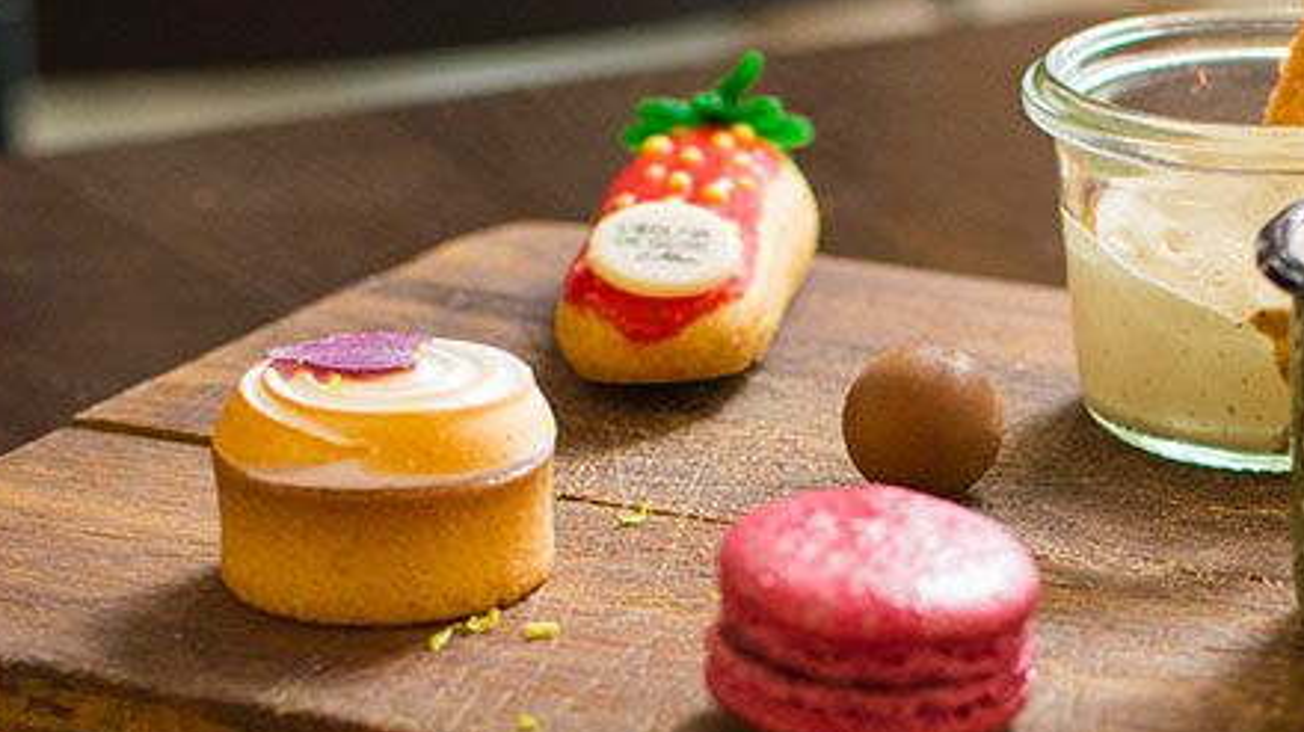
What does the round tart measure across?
1.9 inches

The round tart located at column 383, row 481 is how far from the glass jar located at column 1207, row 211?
5.6 inches

